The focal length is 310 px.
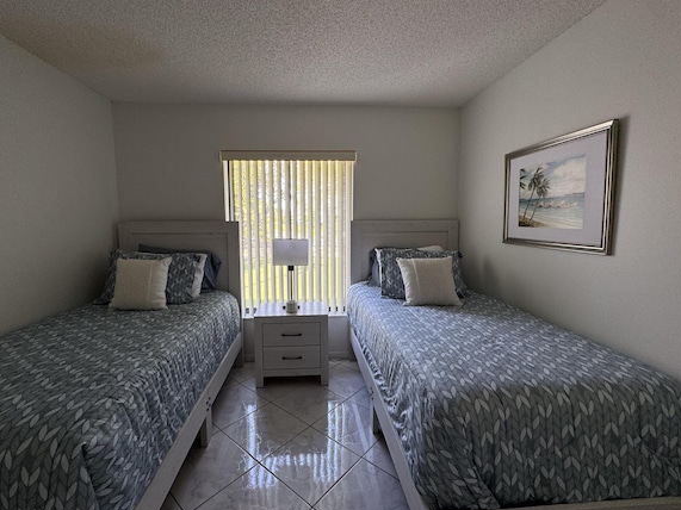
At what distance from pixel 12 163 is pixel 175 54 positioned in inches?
45.7

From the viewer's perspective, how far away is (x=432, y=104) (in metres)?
2.85

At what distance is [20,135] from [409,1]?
2.33m

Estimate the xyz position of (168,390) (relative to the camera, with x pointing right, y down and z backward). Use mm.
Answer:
(-743, 581, -1303)

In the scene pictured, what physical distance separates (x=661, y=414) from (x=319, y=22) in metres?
2.19

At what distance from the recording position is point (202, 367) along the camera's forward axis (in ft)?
5.61

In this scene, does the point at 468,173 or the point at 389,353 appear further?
the point at 468,173

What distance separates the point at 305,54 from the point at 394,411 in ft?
6.83

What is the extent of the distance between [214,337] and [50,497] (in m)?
1.20

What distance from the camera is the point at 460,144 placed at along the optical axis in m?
2.97

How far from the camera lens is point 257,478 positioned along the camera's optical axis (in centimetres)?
158

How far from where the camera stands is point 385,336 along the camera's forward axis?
1.71m

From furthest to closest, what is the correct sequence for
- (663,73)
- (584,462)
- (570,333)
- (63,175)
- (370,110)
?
1. (370,110)
2. (63,175)
3. (570,333)
4. (663,73)
5. (584,462)

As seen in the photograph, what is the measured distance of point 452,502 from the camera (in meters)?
1.04

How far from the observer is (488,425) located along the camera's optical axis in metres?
1.04

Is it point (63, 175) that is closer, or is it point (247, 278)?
point (63, 175)

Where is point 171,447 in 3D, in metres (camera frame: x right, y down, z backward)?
(-0.72, 0.81, -1.28)

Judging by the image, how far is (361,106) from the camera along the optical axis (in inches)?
112

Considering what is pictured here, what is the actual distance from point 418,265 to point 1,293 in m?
2.59

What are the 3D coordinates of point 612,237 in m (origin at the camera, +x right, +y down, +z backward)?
(1.32, -0.09, -1.58)

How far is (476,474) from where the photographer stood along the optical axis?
103cm

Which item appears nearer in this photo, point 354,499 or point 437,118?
point 354,499

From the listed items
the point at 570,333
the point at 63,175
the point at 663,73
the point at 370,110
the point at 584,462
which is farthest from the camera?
the point at 370,110
